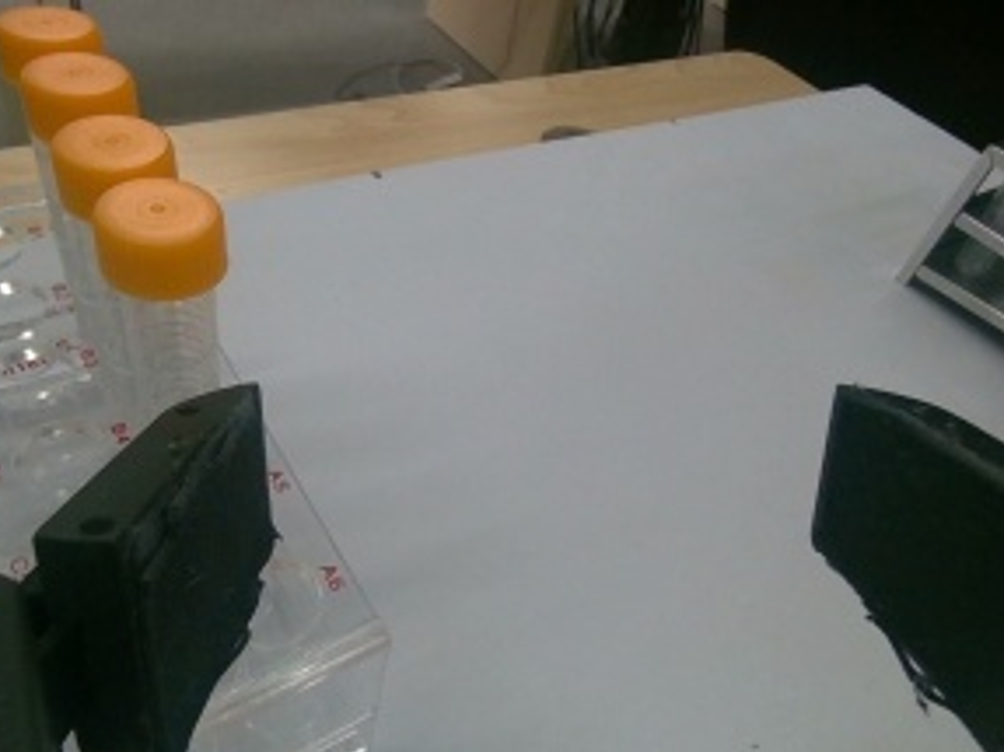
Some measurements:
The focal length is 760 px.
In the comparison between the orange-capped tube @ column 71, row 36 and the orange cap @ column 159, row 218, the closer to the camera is the orange cap.
